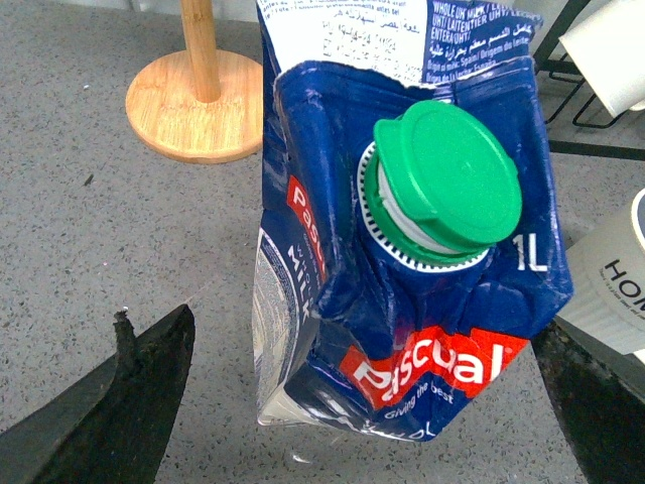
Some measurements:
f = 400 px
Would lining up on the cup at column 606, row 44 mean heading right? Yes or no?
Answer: Yes
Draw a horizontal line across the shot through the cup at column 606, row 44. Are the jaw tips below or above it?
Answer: Below
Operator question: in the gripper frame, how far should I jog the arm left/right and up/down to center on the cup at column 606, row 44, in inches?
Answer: 7.9 in to the right, 1.9 in up
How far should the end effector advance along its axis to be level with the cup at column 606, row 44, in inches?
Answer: Around 10.0 in
